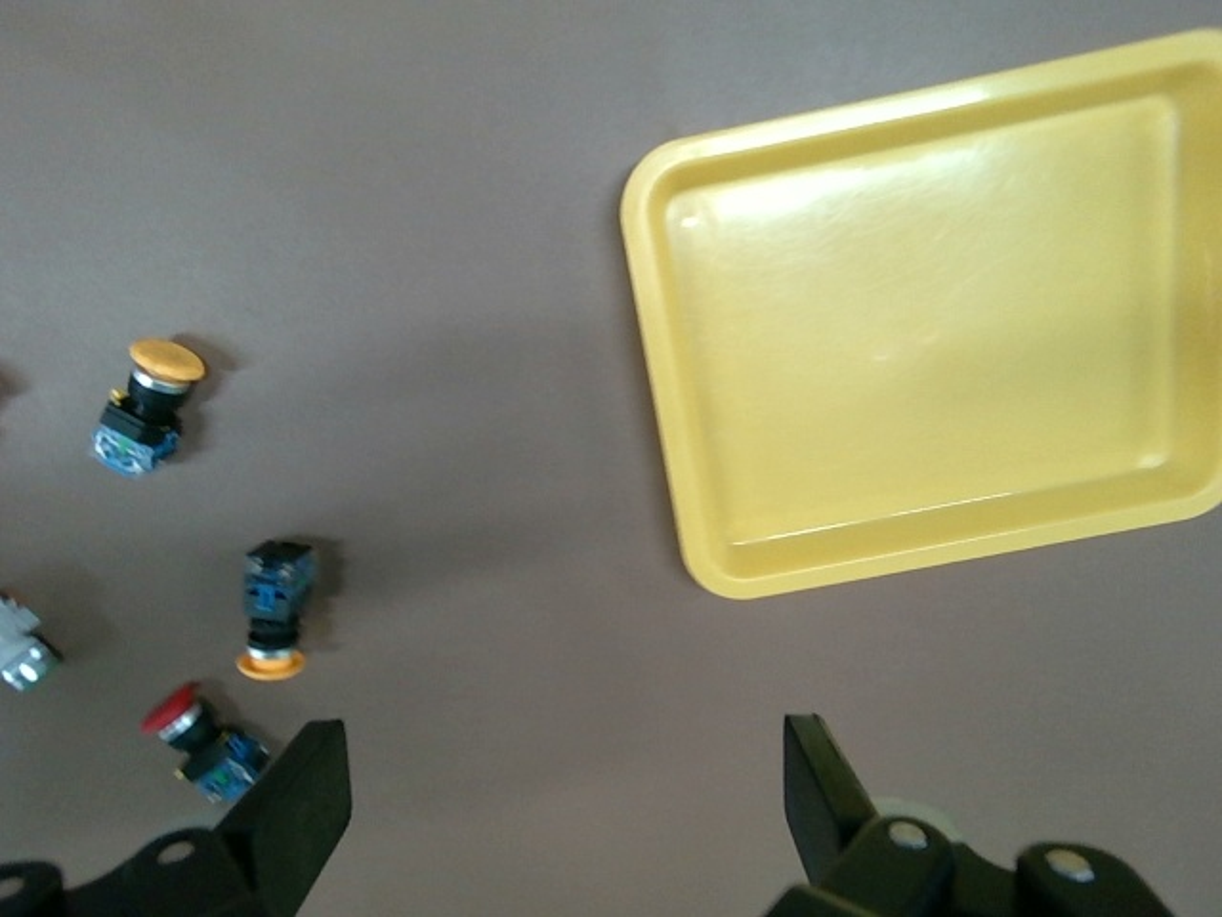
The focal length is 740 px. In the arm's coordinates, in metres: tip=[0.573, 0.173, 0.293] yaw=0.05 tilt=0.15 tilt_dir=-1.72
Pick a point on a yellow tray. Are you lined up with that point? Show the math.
Yellow tray: pixel (930, 310)
Spot straight below the gripper: (606, 434)
Offset right in the image ≈ 0.190 m
Offset up in the image ≈ 0.073 m
Image right, in the arm's axes = (cos(yaw), sin(yaw)) = (cos(0.05), sin(0.05)) = (0.999, 0.050)
Image up, in the arm's axes = (-sin(yaw), cos(yaw)) = (-0.050, 0.999)
Move = offset right × image right + offset up × image up = 0.190 × (0.999, 0.050) + 0.073 × (-0.050, 0.999) = (0.186, 0.082) m
Goal = tip + move = (0.573, 0.173) + (0.186, 0.082) = (0.759, 0.255) m
Distance to move = √(0.186² + 0.082²) = 0.203 m
Lined up (within 0.02 m)? 0.203 ≥ 0.02, so no
